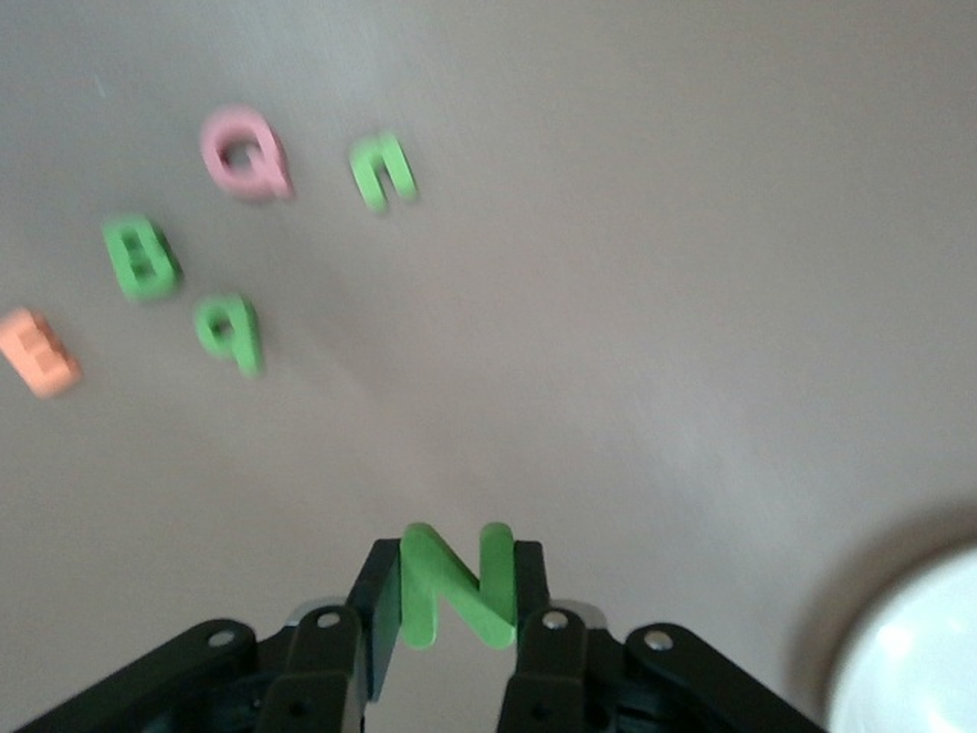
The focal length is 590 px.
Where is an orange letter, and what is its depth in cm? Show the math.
Pixel: (38, 350)
Opposite edges: (15, 368), (55, 338)
Size in pixels = √((55 - 15)² + (368 - 338)²) = 50 px
True size ≈ 2.1 cm
Distance from the camera = focal length · true size / size in pixels = 590 · 2.1 / 50 = 24.8 cm
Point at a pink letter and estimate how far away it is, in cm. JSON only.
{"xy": [243, 151], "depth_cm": 25.9}
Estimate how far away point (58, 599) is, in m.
0.30
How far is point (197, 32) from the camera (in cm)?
25.0
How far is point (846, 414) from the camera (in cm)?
29.6
